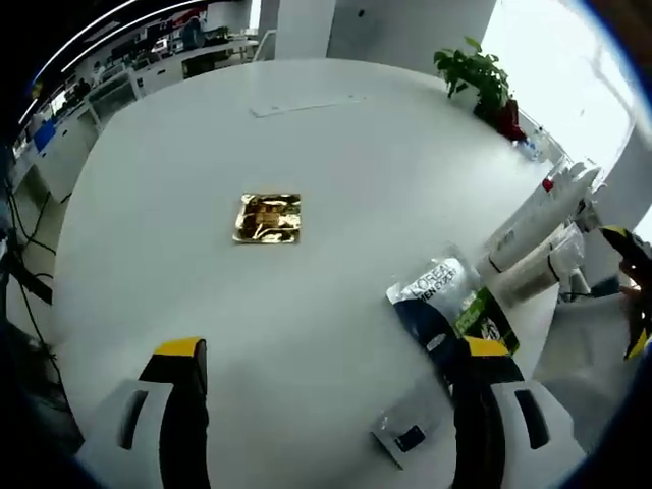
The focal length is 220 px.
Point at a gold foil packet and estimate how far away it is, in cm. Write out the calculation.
Position in the image: (268, 218)
Edges: (236, 219), (300, 219)
Span in pixels = 300 - 236 = 64 px
Real span: about 6.5 cm
Distance from the camera = focal length * real span / span in pixels = 220 * 6.5 / 64 = 22.3 cm
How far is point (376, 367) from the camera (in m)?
0.148
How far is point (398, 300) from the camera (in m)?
0.177
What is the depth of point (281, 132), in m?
0.294
